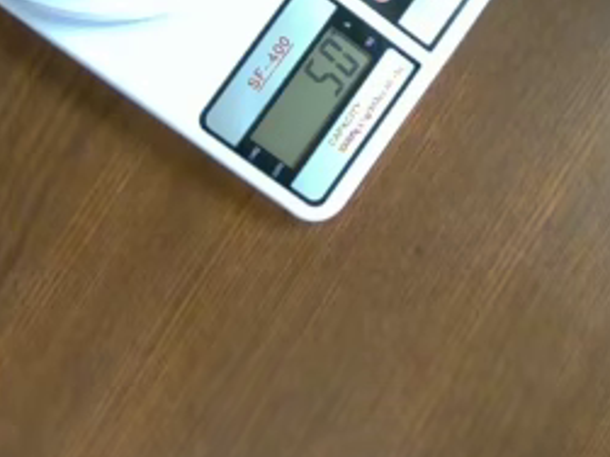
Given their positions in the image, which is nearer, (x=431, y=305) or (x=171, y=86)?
(x=171, y=86)

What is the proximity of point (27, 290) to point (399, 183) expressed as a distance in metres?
0.151

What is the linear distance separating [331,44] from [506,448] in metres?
0.173

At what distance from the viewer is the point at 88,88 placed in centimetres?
31.4

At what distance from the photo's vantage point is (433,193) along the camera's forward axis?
314 millimetres

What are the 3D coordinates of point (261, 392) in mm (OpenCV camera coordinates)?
(-16, 63, 317)

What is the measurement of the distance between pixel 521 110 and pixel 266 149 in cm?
10.5

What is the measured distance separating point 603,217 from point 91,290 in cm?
20.6

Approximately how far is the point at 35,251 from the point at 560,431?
0.219 m

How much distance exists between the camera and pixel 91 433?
0.318 meters

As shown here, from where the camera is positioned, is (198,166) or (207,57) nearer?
(207,57)

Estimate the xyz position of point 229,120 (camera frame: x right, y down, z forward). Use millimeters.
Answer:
(-27, -40, 292)

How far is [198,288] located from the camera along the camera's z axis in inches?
12.45

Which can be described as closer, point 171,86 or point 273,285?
point 171,86

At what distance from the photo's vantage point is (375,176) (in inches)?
12.36

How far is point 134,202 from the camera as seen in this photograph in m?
0.315

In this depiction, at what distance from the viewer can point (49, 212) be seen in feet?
1.036

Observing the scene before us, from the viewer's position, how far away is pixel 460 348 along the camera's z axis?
31.6 centimetres

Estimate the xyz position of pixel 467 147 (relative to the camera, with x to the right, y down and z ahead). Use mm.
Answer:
(66, -33, 314)

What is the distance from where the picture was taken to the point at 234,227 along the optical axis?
315 millimetres
